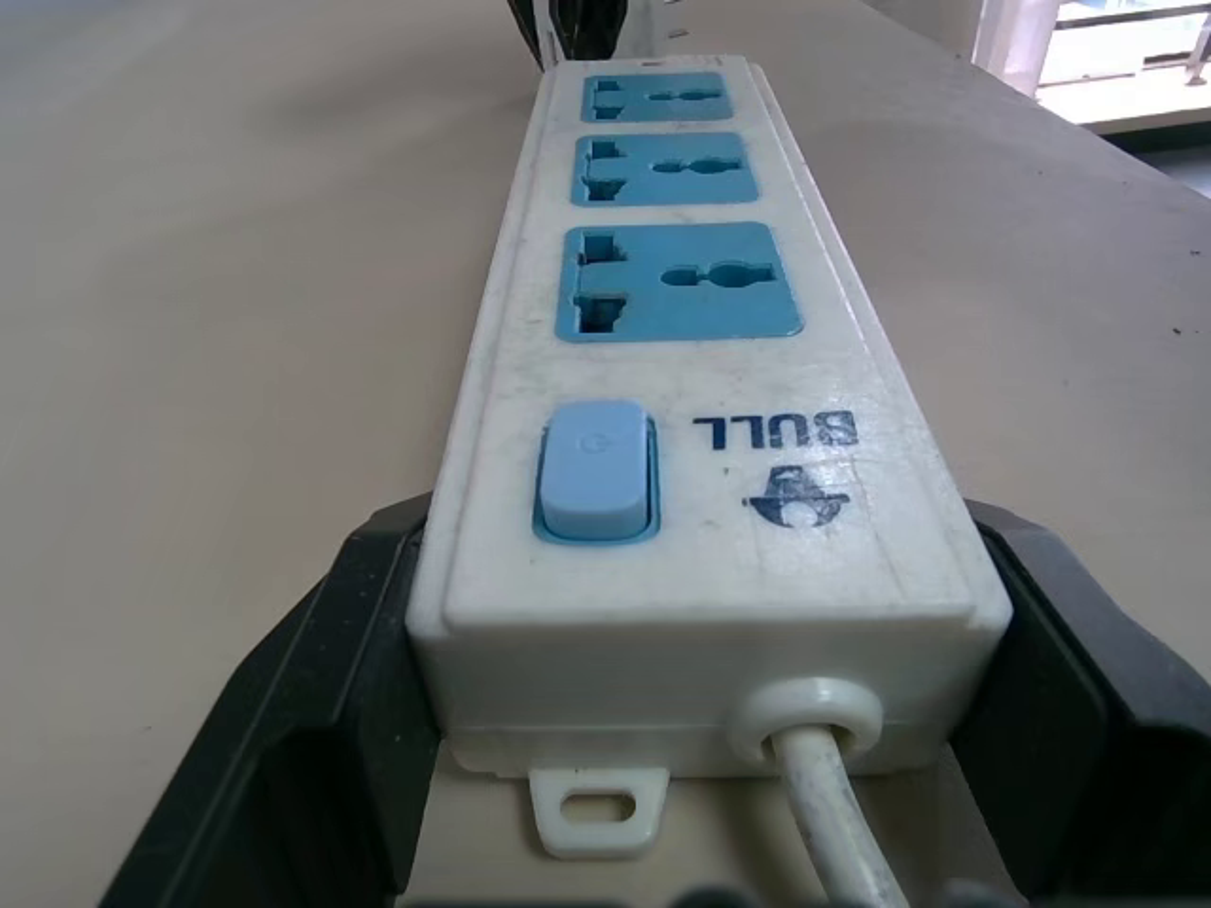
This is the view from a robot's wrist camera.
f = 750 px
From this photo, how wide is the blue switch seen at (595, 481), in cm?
Best guess: 1.1 cm.
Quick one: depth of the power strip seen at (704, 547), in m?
It's 0.071 m away.
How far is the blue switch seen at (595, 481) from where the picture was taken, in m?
I'd say 0.074 m.
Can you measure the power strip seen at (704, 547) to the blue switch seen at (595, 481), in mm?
roughly 12 mm
